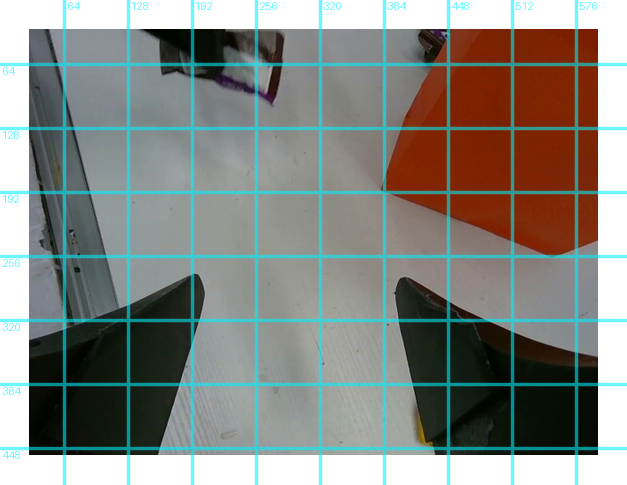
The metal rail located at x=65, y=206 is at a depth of 34 cm.
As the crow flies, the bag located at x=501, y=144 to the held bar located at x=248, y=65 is 21 cm.
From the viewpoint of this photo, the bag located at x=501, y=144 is 28 cm away.
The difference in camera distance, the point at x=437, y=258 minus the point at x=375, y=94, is -6 cm.
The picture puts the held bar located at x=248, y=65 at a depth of 27 cm.
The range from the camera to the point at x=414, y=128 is 31 cm.
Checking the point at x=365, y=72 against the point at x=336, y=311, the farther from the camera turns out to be the point at x=365, y=72.
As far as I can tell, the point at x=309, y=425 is 30 cm from the camera.
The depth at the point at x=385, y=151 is 40 cm.
